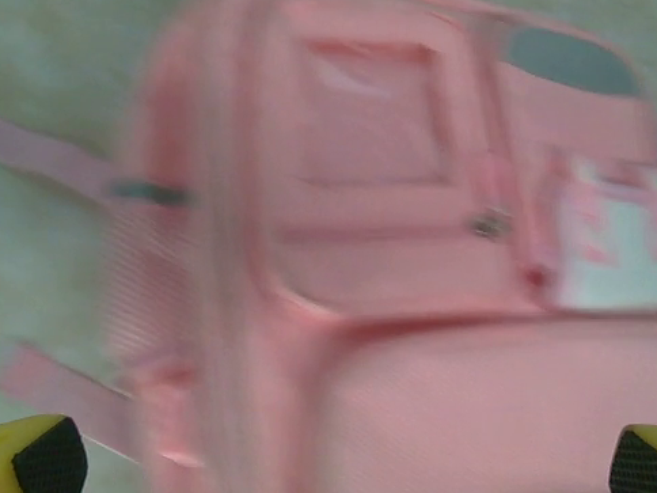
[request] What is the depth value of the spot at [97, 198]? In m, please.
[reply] 0.324 m
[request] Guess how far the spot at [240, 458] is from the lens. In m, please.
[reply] 0.204 m
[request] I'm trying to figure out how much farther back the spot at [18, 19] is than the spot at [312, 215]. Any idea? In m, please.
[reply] 0.125 m
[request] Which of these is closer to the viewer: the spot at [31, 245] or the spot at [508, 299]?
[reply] the spot at [508, 299]
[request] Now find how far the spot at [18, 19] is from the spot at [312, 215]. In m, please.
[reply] 0.264 m
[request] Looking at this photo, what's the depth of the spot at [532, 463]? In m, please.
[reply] 0.220 m
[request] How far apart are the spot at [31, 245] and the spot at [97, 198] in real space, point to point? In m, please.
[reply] 0.044 m
